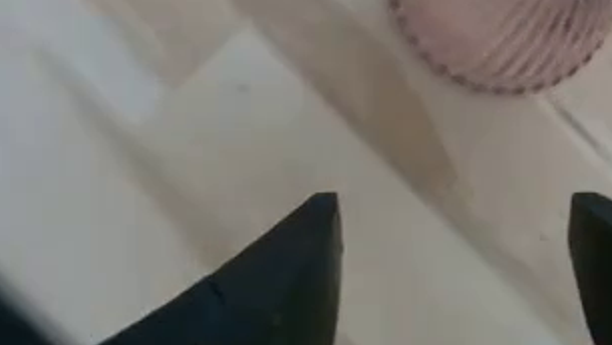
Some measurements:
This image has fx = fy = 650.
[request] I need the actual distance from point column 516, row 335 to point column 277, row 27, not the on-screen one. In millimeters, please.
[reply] 115 millimeters
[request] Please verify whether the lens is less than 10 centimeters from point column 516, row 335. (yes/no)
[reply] no
